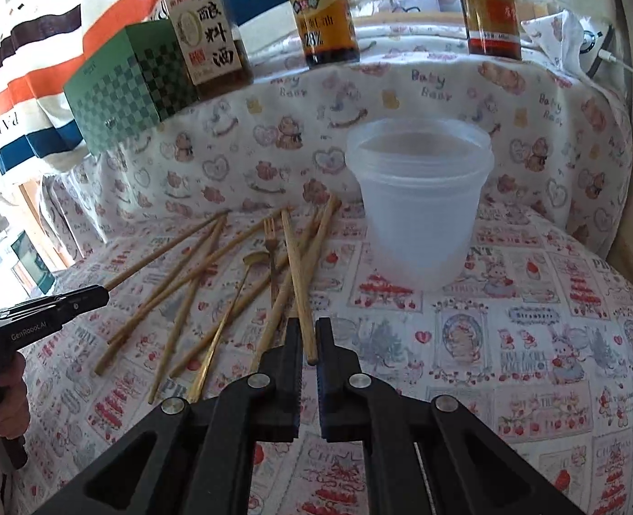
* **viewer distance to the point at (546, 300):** 154 millimetres
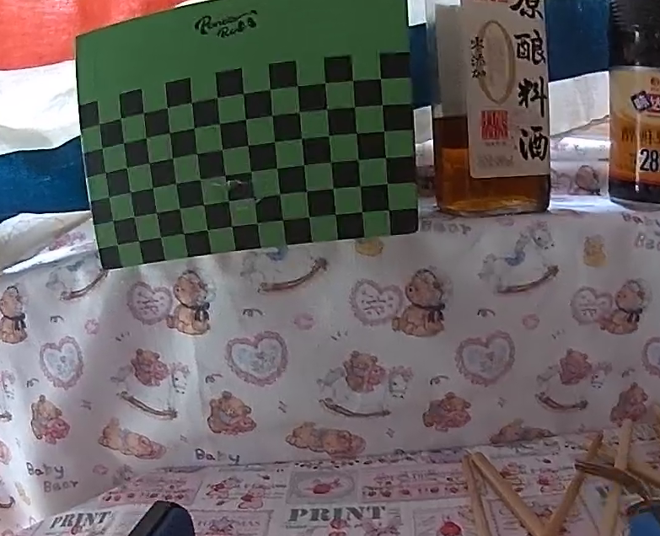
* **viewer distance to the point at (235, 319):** 290 millimetres
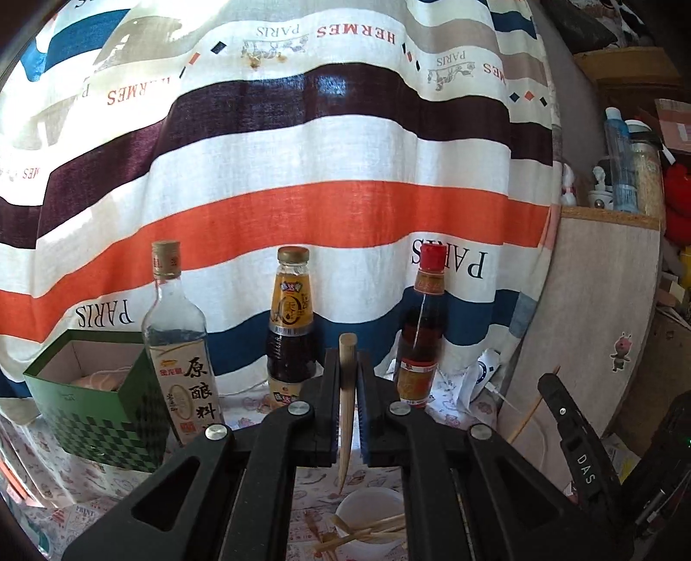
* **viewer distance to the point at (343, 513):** 239 millimetres
